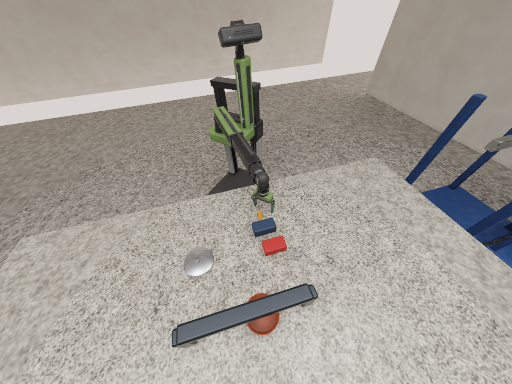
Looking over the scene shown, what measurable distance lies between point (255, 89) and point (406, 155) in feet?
8.863

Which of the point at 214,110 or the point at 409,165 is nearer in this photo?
the point at 214,110

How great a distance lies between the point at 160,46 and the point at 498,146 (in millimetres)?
6688

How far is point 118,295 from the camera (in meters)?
0.849

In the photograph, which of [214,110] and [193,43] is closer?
[214,110]

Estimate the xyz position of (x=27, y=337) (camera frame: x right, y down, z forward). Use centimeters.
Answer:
(-96.3, 61.3, 75.7)

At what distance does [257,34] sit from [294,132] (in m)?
2.389

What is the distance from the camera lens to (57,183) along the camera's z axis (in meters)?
2.684

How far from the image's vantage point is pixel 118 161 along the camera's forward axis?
2.982 metres

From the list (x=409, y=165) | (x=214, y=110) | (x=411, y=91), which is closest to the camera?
(x=214, y=110)

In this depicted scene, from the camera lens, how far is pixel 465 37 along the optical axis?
2.571 m

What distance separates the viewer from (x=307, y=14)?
523.6 cm

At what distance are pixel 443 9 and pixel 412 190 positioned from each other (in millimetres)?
3638

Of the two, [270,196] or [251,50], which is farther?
[251,50]

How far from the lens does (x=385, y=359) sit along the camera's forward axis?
664mm

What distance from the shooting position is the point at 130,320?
78.0cm

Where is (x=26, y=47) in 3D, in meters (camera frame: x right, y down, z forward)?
(-5.475, -3.447, 4.281)

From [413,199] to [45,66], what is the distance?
794.5 cm

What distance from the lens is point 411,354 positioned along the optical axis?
66.9 centimetres

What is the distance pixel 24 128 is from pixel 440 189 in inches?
302.99

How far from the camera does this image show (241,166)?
275.3 centimetres

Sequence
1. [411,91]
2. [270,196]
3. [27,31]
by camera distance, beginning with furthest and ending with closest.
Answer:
[27,31] → [411,91] → [270,196]

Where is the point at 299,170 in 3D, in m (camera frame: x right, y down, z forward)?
(0.638, -0.315, 2.633)
